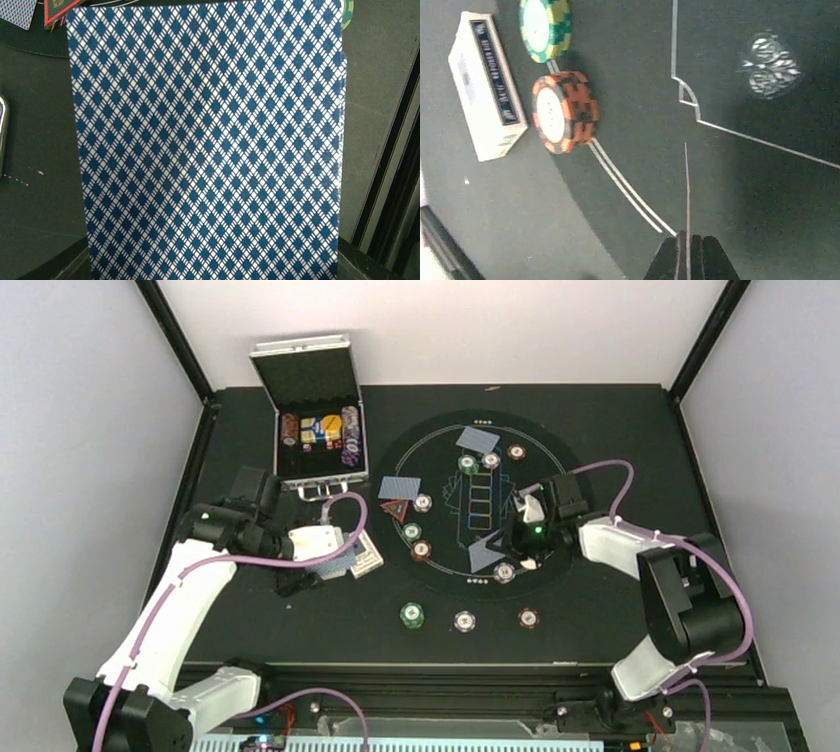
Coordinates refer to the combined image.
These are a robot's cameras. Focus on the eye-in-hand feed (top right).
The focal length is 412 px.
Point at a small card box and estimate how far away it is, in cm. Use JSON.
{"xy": [486, 85], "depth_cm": 27.2}
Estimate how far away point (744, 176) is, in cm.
14.0
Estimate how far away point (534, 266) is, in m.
0.319
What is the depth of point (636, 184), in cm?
19.0
